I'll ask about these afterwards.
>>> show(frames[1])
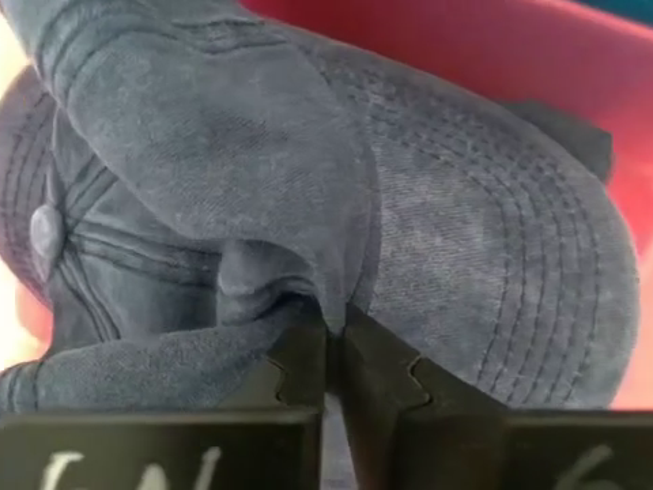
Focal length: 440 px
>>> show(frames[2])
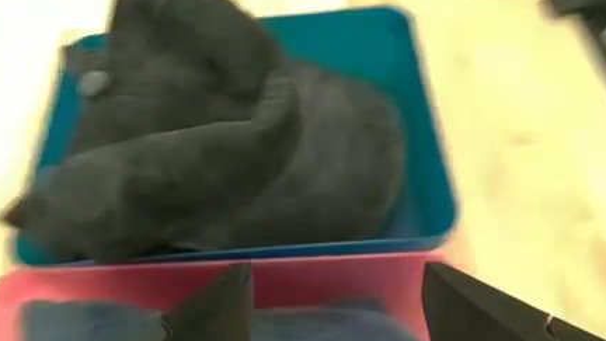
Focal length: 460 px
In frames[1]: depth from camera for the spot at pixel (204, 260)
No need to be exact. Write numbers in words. one hundred fourteen millimetres
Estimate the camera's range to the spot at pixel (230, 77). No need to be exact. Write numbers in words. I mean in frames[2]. two hundred seventy-nine millimetres
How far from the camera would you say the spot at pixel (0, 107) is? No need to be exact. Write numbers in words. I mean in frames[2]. four hundred twenty-five millimetres
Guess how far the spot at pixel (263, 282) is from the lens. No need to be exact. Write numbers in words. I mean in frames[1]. one hundred one millimetres
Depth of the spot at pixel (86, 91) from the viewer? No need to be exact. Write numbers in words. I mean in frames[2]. two hundred seventy-four millimetres
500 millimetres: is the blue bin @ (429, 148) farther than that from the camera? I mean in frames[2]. nope
